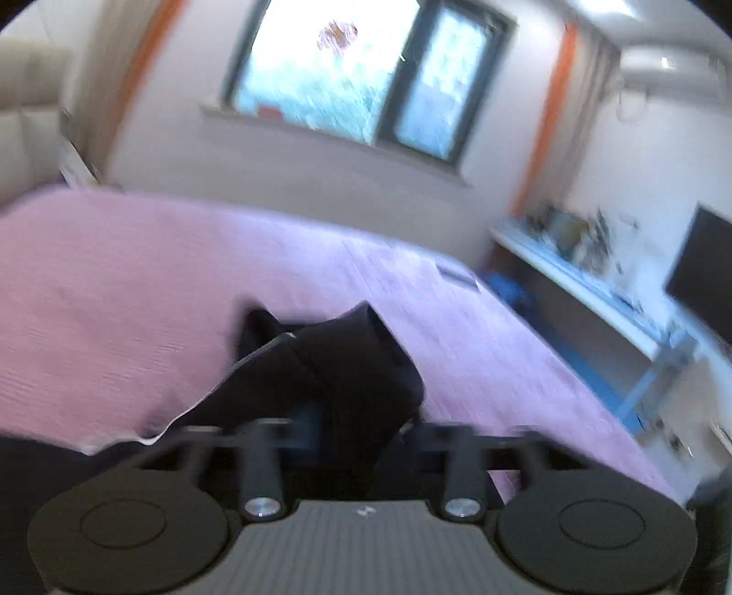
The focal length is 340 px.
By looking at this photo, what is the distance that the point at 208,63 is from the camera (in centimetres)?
125.2

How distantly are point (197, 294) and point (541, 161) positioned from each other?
2245 millimetres

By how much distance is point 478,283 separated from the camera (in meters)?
1.207

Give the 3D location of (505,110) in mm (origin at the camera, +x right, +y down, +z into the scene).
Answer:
(887, -1336, 1700)

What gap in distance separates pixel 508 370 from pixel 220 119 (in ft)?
5.728

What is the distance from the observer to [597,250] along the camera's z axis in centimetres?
176.0

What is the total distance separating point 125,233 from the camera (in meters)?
0.647

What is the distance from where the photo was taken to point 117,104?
3.700ft

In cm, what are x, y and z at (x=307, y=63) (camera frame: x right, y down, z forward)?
(-31.1, -142.5, 145.3)

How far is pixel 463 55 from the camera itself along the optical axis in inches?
59.81

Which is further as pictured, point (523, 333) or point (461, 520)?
point (523, 333)

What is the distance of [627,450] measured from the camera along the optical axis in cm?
54.1

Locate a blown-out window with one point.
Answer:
(366, 78)

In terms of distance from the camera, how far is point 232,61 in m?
1.283

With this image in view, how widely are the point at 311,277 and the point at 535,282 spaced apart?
202.2 cm

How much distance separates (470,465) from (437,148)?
214.8 cm

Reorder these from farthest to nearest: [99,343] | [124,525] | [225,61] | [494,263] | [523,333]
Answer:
[494,263]
[225,61]
[523,333]
[99,343]
[124,525]

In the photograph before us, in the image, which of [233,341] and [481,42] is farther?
[481,42]
